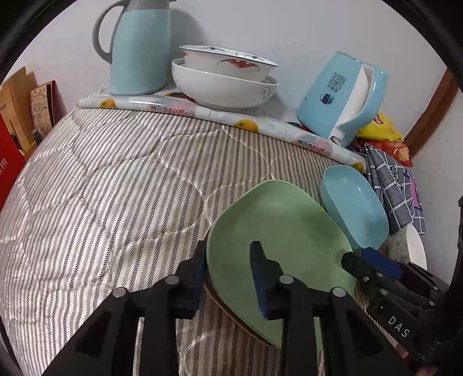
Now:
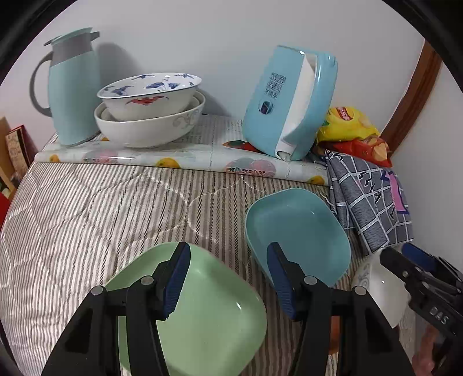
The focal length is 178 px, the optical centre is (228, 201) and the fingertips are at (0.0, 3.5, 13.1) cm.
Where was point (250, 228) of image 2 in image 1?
[324, 190]
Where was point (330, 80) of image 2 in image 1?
[381, 89]
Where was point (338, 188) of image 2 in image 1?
[375, 174]
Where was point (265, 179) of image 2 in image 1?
[322, 157]
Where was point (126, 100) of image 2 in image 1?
[223, 57]
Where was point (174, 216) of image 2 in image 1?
[260, 170]
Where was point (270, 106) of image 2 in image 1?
[330, 98]
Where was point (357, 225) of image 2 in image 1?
[389, 205]
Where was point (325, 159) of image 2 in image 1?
[365, 150]
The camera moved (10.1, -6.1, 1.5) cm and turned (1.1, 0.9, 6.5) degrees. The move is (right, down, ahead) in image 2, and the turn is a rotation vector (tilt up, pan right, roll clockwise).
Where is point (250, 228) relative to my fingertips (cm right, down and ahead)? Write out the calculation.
Match in image 1: (324, 190)
Lens distortion: too large to triangulate
Estimated depth ≈ 20.7 cm
Right of the camera = (x − centre x) × depth / focal length = (250 − 228) × 20.7 / 178 = 2.6 cm
Down from the camera = (y − centre y) × depth / focal length = (228 − 201) × 20.7 / 178 = 3.1 cm
Offset = (right, down, depth) − fingertips = (2.6, 3.1, 20.7) − (0.0, 3.5, 13.1) = (2.6, -0.4, 7.6) cm
Would closing now pinch that exact spot? no
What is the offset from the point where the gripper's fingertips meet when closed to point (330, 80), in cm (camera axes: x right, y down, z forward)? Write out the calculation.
Match in image 1: (381, 89)
Lens distortion: too large to triangulate
Estimated depth ≈ 15.5 cm
Right of the camera ≈ 12.6 cm
Down from the camera ≈ -15.1 cm
Offset = (right, down, depth) − fingertips = (12.6, -15.1, 15.5) − (0.0, 3.5, 13.1) = (12.6, -18.6, 2.4) cm
Would closing now pinch that exact spot? no
